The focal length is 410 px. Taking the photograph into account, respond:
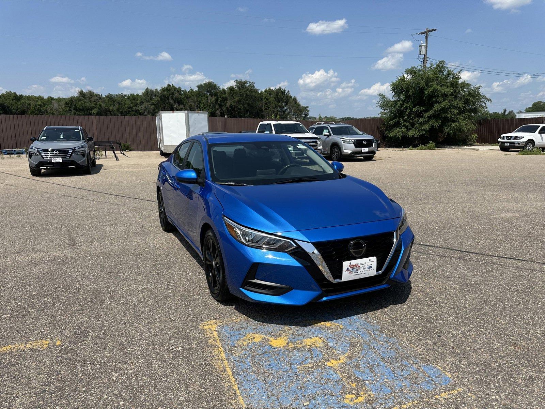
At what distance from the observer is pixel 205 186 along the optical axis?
14.0 ft

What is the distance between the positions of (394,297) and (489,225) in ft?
11.9

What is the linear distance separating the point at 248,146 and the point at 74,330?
2700mm

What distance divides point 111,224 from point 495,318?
19.3ft

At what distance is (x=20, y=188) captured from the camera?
11.5 metres

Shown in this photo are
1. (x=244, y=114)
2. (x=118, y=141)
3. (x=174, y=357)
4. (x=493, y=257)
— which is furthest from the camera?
(x=244, y=114)

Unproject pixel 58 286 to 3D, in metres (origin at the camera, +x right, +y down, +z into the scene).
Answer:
(-2.26, 0.87, 4.37)

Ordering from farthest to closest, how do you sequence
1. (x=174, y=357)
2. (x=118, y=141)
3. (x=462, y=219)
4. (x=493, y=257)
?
1. (x=118, y=141)
2. (x=462, y=219)
3. (x=493, y=257)
4. (x=174, y=357)

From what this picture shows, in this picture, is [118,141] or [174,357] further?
[118,141]

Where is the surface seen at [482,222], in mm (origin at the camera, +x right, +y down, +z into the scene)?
(3506, 292, 6910)

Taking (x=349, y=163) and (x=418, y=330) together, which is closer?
(x=418, y=330)

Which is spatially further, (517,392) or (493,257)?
(493,257)

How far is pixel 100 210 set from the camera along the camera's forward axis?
8289 millimetres

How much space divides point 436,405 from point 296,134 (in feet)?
56.3

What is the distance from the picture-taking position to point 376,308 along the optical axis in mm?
3729

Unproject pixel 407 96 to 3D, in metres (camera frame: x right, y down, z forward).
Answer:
(10.36, -8.30, 31.81)

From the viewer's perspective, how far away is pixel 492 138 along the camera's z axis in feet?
116

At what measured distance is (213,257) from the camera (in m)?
3.89

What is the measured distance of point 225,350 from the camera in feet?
10.1

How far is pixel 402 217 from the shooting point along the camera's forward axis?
12.4 feet

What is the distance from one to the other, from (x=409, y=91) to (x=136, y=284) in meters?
30.9

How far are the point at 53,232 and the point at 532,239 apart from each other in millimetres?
7199

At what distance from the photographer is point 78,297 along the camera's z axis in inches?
161
